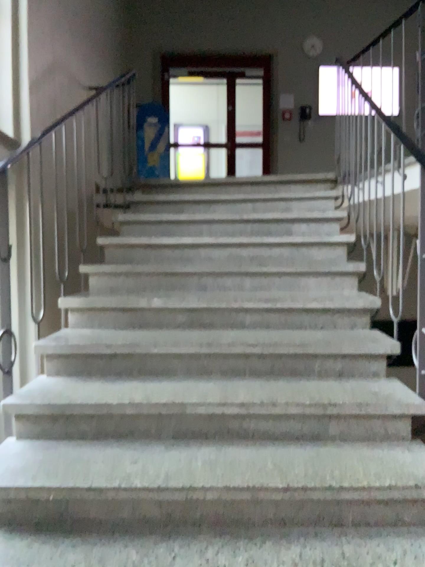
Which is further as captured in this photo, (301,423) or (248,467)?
(301,423)

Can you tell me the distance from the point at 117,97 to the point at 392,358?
2.68 meters

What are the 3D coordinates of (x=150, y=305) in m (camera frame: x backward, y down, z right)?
(-2.44, 0.15, -0.32)

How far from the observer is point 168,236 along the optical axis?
3146mm

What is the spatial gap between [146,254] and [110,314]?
675 millimetres

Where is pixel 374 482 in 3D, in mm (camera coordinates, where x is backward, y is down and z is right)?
(-1522, 661, 523)

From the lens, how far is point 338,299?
241 cm

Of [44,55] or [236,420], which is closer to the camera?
[236,420]

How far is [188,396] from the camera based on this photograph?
1.86 metres

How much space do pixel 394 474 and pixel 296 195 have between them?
2.36 m

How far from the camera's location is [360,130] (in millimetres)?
2844

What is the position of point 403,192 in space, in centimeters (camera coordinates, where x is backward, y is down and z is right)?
(-214, -38, 86)

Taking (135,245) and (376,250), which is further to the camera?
(135,245)

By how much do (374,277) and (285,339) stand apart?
22.0 inches

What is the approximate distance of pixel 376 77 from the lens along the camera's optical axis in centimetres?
346

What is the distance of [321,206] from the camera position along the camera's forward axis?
11.1ft

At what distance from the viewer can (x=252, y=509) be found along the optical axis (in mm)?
1544

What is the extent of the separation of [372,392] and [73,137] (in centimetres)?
244

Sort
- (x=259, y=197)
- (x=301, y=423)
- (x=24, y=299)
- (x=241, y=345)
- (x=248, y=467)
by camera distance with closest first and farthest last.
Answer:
(x=248, y=467)
(x=301, y=423)
(x=241, y=345)
(x=24, y=299)
(x=259, y=197)

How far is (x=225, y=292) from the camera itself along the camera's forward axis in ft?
8.31

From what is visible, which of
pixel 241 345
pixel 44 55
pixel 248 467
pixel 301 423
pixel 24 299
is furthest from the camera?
pixel 44 55

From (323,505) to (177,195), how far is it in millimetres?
2594

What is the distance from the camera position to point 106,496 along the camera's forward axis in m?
1.54
